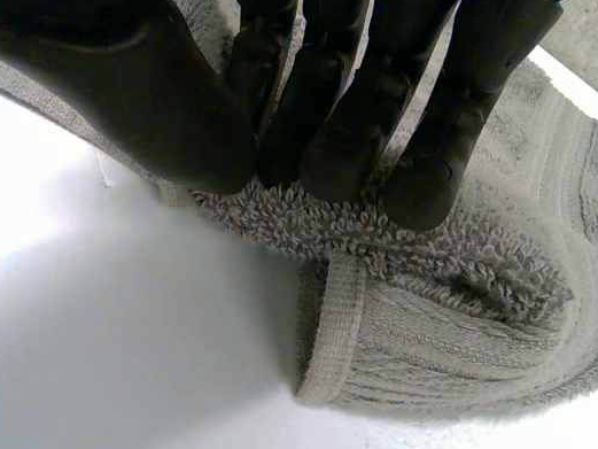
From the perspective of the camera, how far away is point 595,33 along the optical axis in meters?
0.55

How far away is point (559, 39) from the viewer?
57.4 cm

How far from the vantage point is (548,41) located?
1.911 ft

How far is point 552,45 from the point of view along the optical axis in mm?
580

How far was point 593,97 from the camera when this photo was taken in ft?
1.78

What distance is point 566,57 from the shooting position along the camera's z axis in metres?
0.57

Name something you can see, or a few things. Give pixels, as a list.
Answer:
- towel (450, 304)
